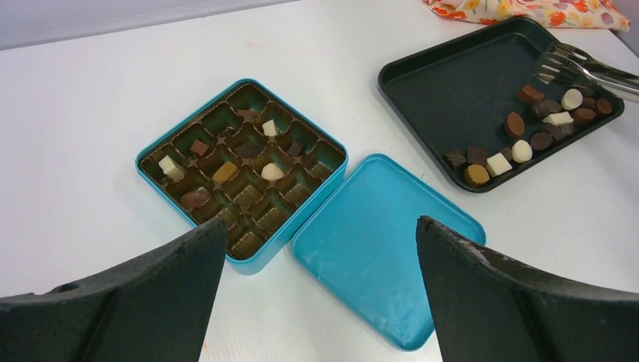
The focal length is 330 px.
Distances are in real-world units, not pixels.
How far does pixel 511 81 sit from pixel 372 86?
0.24 meters

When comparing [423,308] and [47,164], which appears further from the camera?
[47,164]

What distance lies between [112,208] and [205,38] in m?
0.31

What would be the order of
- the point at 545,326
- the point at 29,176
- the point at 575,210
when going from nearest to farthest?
the point at 545,326
the point at 29,176
the point at 575,210

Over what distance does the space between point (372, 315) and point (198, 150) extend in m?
0.28

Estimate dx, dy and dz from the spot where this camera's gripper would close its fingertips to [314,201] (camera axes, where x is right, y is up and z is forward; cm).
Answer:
(-0.9, -0.4, 22.3)

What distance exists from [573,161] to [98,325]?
583mm

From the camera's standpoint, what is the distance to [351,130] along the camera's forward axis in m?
0.47

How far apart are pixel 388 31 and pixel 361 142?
0.786ft

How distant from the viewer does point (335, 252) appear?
38.7cm

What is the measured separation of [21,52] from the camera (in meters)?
0.49

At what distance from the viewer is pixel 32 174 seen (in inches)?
15.96

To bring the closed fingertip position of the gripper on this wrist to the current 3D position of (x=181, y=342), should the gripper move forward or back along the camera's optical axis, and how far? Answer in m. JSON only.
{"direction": "back", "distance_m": 0.049}

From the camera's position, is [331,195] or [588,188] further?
[588,188]

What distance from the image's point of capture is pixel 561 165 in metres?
0.47

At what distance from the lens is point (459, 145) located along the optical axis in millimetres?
468

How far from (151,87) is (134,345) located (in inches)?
19.22

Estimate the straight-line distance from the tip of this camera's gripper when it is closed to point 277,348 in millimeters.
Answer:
251

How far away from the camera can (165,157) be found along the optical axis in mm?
381

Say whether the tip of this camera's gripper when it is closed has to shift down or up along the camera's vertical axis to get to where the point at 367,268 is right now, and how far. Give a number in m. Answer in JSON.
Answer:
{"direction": "down", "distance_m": 0.082}

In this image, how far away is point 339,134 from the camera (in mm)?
463

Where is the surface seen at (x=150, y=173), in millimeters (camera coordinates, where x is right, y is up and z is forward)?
(-201, 11, 373)

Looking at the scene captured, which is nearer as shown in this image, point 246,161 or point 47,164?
point 246,161

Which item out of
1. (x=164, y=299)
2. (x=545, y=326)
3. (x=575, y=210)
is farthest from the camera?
(x=575, y=210)

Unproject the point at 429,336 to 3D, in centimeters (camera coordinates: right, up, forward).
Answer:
(11.3, -16.7, 34.9)

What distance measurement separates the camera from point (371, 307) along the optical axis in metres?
0.36

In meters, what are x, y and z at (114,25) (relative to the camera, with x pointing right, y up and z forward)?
(-0.348, 0.259, 0.532)
